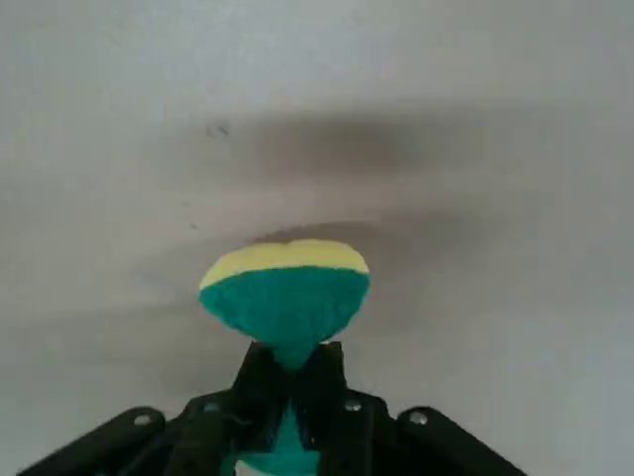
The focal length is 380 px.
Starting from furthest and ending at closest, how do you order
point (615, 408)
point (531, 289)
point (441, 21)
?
point (615, 408)
point (531, 289)
point (441, 21)

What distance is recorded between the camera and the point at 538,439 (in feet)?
0.83

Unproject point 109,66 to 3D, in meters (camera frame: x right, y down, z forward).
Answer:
(-0.093, -0.077, 0.167)

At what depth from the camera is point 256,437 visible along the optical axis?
10.6cm

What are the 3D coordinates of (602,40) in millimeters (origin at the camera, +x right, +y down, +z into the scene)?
(121, -87, 163)

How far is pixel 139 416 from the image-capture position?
97 millimetres

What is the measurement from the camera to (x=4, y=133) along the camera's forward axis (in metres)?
0.18

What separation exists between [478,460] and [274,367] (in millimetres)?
67

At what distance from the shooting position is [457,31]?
0.16m

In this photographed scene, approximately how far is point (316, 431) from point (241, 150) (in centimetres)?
12.6

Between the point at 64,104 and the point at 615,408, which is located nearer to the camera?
the point at 64,104

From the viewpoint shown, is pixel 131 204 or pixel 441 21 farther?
pixel 131 204

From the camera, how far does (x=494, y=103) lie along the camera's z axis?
173mm

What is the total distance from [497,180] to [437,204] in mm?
31

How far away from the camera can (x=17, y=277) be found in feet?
0.68

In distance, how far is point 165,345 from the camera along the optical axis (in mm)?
224

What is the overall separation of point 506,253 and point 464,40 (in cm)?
10.7

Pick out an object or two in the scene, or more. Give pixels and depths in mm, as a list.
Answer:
- sponge (285, 292): 138 mm
